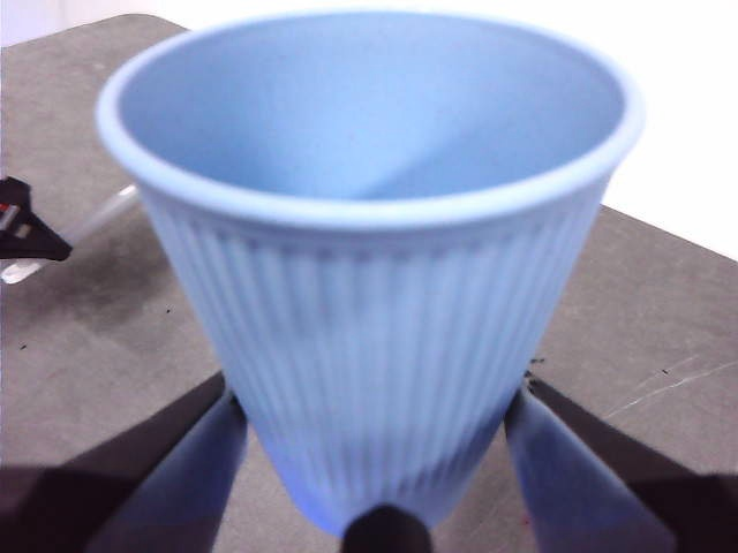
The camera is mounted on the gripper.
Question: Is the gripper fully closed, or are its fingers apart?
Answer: The gripper is partly open, with its fingers apart on either side of the cup.

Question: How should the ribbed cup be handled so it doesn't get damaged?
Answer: Grip its sides gently, without squeezing hard.

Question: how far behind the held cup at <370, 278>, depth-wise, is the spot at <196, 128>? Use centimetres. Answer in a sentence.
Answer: The extra depth of the spot at <196, 128> over the held cup at <370, 278> is 3.7 centimeters.

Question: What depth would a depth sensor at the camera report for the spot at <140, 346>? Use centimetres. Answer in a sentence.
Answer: The depth of the spot at <140, 346> is 47.7 centimeters.

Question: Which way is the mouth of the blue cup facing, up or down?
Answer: The cup is upright, with its mouth facing up.

